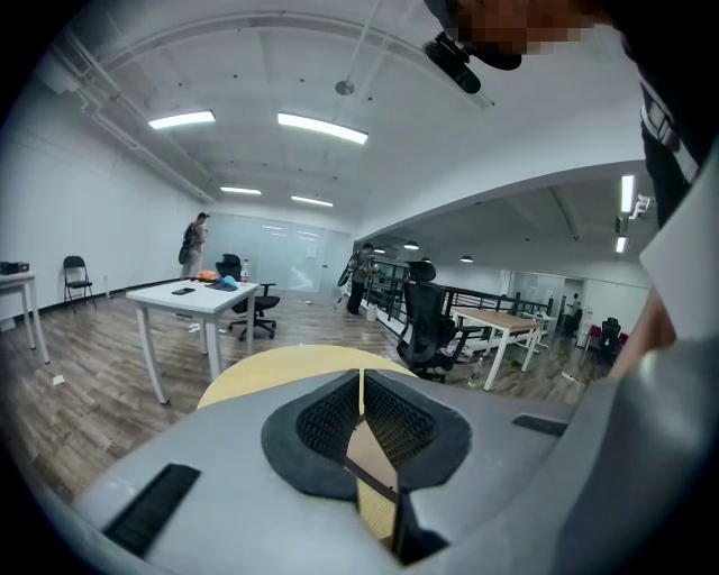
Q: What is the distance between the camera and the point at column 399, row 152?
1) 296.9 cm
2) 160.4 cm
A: 1)
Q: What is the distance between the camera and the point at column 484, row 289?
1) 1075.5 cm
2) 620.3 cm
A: 2)
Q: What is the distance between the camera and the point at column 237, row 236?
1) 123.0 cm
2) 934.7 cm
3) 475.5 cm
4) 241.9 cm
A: 3)
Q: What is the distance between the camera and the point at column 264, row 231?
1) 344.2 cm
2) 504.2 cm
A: 2)
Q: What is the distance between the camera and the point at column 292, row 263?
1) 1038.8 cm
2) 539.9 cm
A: 2)
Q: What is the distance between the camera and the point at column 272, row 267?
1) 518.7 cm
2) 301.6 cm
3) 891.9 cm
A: 1)
